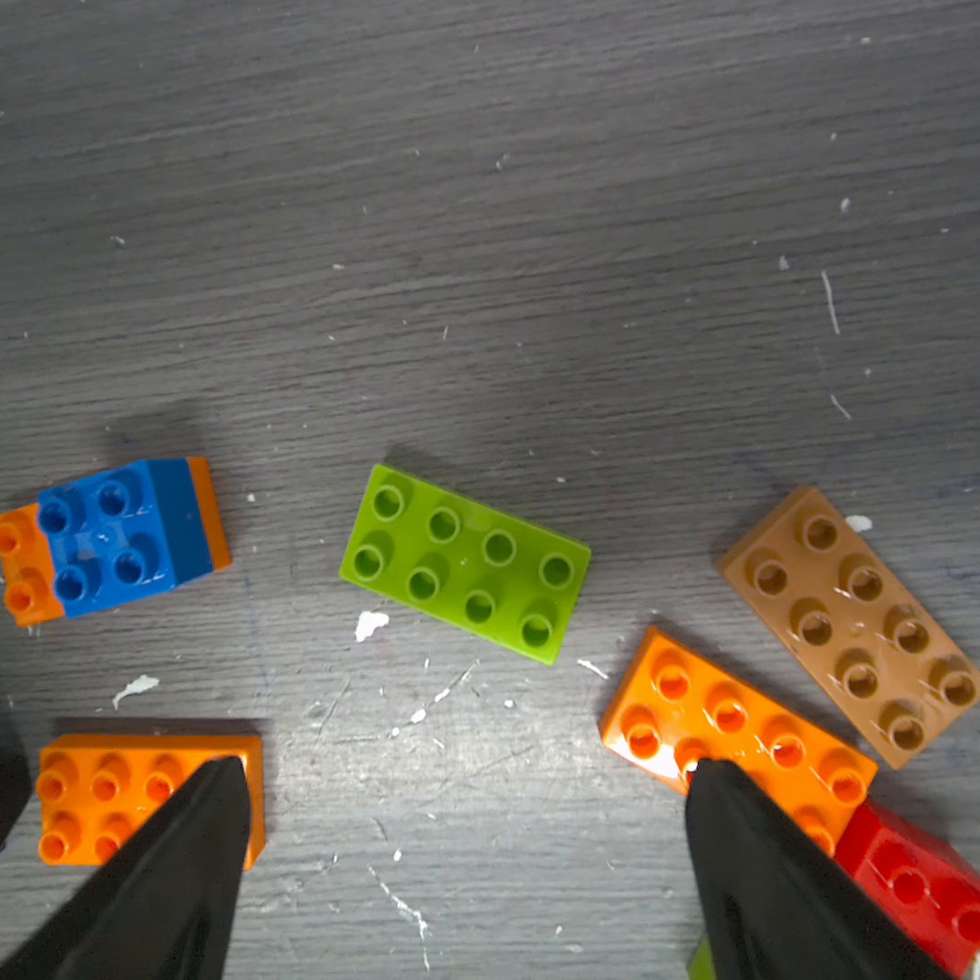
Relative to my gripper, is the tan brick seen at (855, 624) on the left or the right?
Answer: right
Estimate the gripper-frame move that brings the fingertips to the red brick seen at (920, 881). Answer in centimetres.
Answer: right 10.1 cm, then down 6.2 cm, then forward 2.3 cm
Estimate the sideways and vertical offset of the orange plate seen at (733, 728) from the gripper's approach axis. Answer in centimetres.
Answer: right 6.2 cm, then down 4.2 cm
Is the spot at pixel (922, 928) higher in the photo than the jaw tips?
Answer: no
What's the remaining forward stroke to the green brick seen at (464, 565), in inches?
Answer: 2.7 in
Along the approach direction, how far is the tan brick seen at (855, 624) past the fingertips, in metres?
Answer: 0.056 m
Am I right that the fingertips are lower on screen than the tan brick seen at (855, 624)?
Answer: yes
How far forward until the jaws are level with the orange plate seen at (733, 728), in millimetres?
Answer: 46 mm
